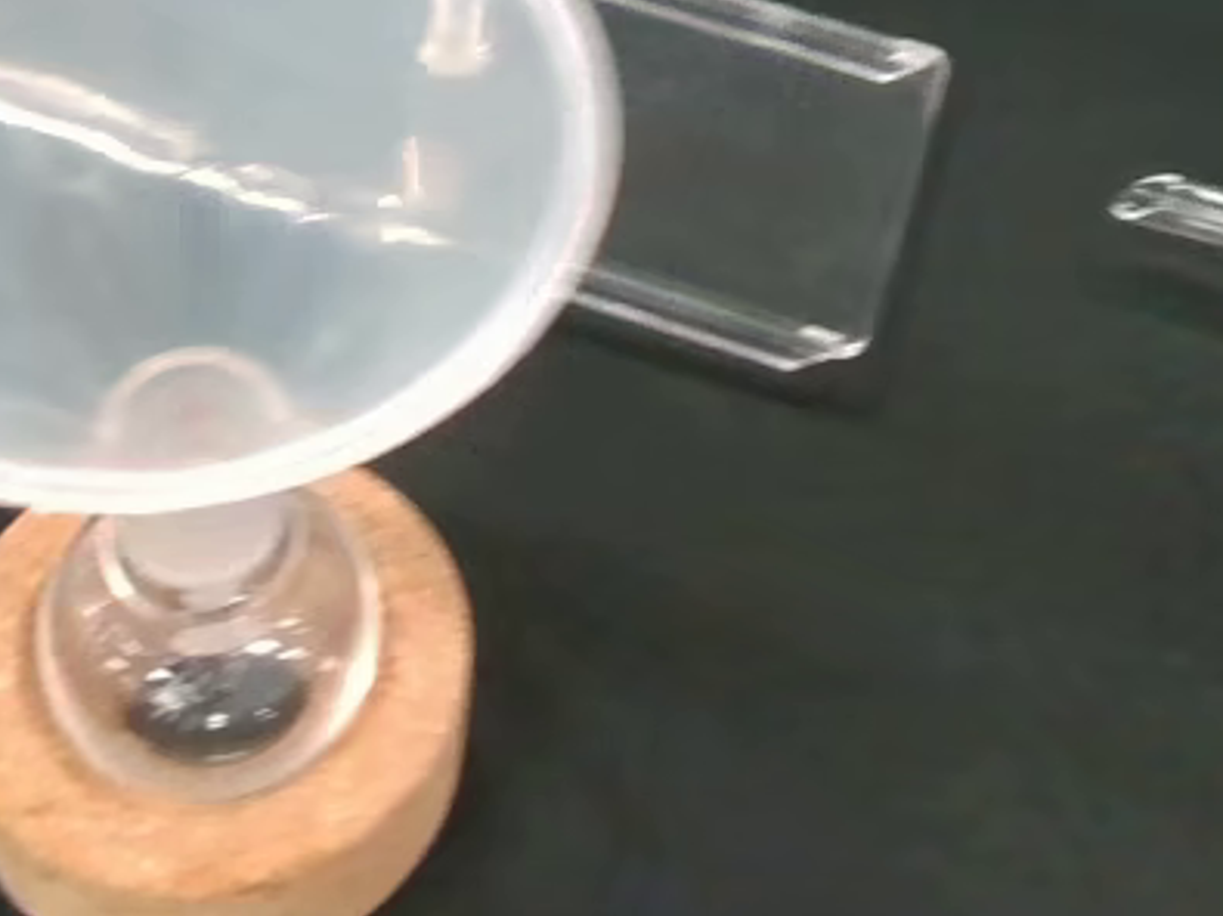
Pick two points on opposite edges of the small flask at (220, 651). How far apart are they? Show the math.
True size ≈ 5.2 cm
Edges: (37, 677), (386, 629)
Apparent size = √((386 − 37)² + (677 − 629)²) = 352 px
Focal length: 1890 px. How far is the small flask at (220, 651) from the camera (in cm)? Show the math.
Distance = focal length × true size / apparent size = 1890 × 5.2 / 352 = 27.9 cm
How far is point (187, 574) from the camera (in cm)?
26.8
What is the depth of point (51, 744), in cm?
27.2
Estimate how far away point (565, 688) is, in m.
0.32
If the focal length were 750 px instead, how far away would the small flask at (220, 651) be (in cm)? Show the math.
Distance = focal length × true size / apparent size = 750 × 5.2 / 352 = 11.1 cm
